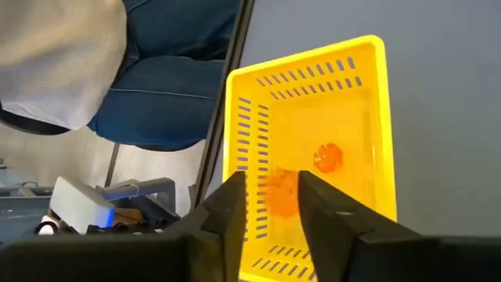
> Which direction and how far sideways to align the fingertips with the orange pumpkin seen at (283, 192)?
right: 1.9 centimetres
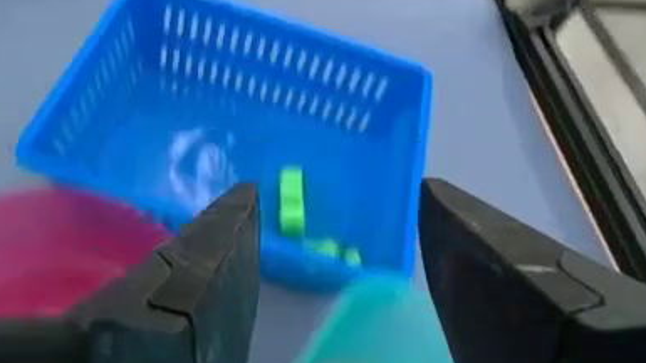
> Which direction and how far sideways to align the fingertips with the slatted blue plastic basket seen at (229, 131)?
left: 4.0 centimetres
